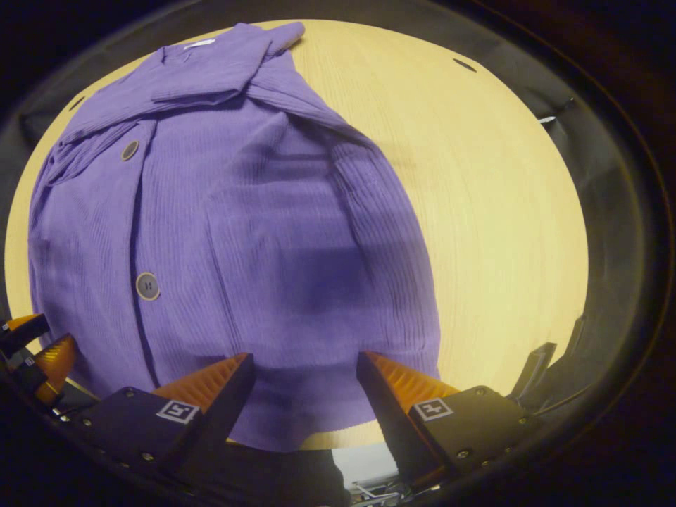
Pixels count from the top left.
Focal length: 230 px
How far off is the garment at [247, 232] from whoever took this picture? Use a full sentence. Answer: The camera is separated from the garment at [247, 232] by 122 mm.
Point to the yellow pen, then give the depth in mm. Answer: I can't tell, because I don't see any yellow pen.
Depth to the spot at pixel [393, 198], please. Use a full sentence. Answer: The z-distance from the camera to the spot at pixel [393, 198] is 123 mm.
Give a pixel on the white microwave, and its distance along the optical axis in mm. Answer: This image doesn't seem to have a white microwave in it.
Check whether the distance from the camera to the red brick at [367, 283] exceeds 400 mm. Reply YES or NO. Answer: This image doesn't seem to have a red brick in it.
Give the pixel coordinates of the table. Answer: [486, 211]
